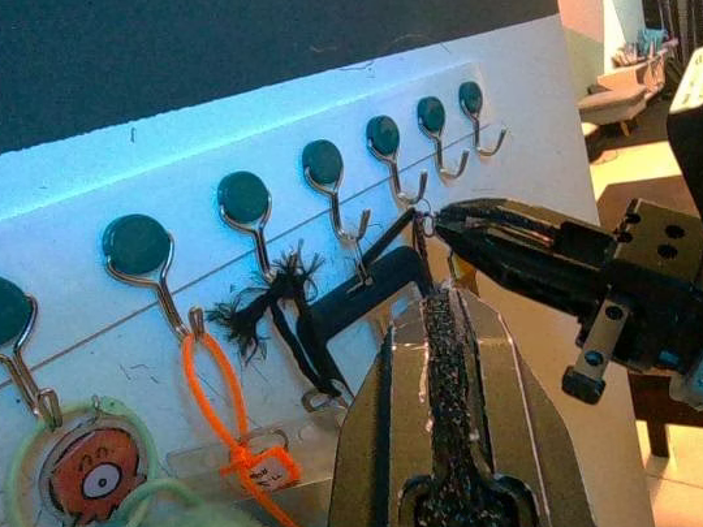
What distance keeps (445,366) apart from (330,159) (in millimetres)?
138

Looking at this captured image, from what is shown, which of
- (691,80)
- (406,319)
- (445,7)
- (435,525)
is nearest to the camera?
(435,525)

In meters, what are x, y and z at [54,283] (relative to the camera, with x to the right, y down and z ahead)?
(-0.077, 0.005, 0.142)

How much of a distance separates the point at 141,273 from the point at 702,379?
0.596 feet

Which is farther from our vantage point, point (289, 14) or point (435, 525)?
point (289, 14)

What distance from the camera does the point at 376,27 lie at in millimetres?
230

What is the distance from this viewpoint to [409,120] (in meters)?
0.239

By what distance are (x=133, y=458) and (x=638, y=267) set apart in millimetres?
169

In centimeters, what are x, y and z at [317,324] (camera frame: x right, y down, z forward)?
(-1.3, 2.3, 20.2)

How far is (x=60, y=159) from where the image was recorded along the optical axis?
0.471ft

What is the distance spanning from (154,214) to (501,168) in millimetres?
202

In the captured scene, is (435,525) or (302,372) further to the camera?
(302,372)

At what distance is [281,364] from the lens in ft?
0.631

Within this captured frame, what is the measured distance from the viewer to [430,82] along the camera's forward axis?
252mm

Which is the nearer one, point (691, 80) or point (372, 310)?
point (691, 80)

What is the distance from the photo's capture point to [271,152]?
0.623ft

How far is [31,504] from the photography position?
0.137 metres

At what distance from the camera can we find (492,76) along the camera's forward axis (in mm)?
294

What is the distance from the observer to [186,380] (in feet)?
0.552

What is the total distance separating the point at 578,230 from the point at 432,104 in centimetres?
9.4

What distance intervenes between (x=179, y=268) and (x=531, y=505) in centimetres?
12.9

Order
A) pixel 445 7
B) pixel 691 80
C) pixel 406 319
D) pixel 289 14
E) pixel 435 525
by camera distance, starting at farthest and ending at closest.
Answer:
pixel 445 7 → pixel 289 14 → pixel 691 80 → pixel 406 319 → pixel 435 525

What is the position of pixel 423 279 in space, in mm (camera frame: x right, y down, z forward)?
(31, 7, 229)
